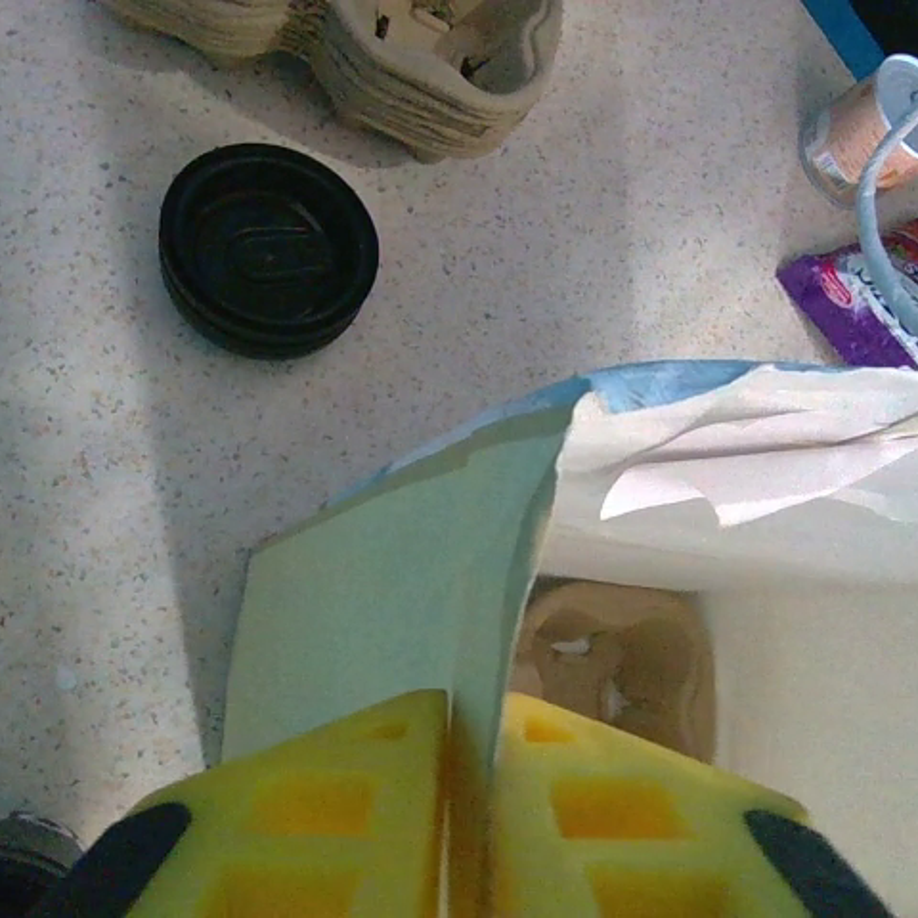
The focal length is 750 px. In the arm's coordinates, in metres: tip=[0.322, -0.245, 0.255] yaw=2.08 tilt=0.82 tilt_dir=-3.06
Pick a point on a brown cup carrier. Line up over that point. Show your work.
Brown cup carrier: at (440, 75)
Where the gripper would land: (251, 676)
Offset right in the picture: about 0.055 m
Offset up in the picture: about 0.243 m
Picture right, in the arm's axes = (cos(yaw), sin(yaw)) = (cos(2.08), sin(2.08)) = (-0.487, 0.873)
Picture up, in the arm's axes = (-sin(yaw), cos(yaw)) = (-0.873, -0.487)
Move = offset right * picture right + offset up * picture up = 0.055 * (-0.487, 0.873) + 0.243 * (-0.873, -0.487) = (-0.239, -0.070) m
New position = tip + move = (0.322, -0.245) + (-0.239, -0.070) = (0.083, -0.315) m
Distance to move = sqrt((-0.239)^2 + (-0.070)^2) = 0.249 m
Lined up before the move (within 0.02 m)? 0.249 >= 0.02, so no
